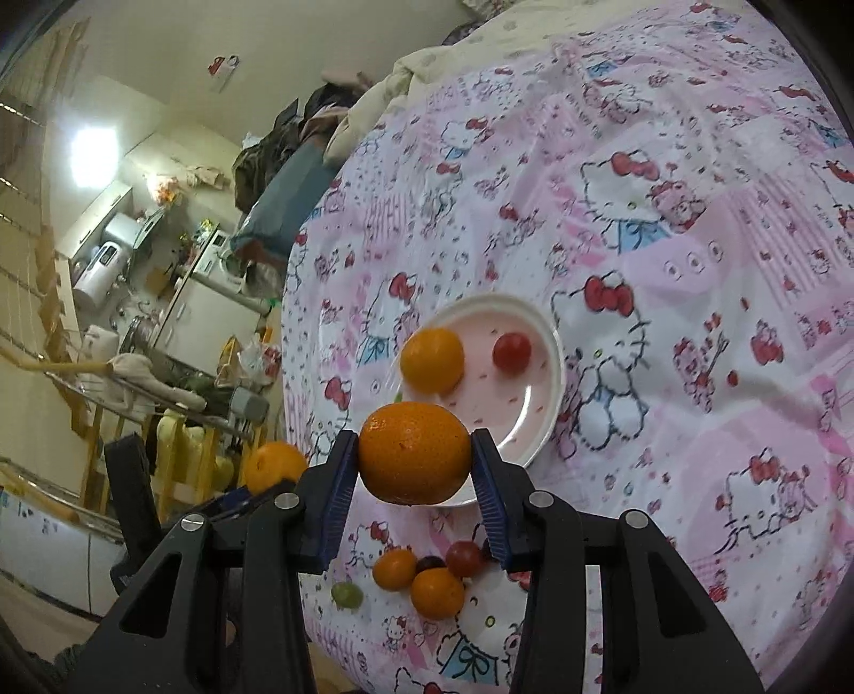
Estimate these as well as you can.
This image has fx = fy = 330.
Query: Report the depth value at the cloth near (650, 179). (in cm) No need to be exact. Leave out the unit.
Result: 22
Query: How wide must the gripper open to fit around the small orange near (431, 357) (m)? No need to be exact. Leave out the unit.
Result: 0.06
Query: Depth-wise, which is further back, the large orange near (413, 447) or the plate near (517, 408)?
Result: plate
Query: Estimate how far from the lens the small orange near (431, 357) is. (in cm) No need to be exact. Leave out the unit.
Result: 29
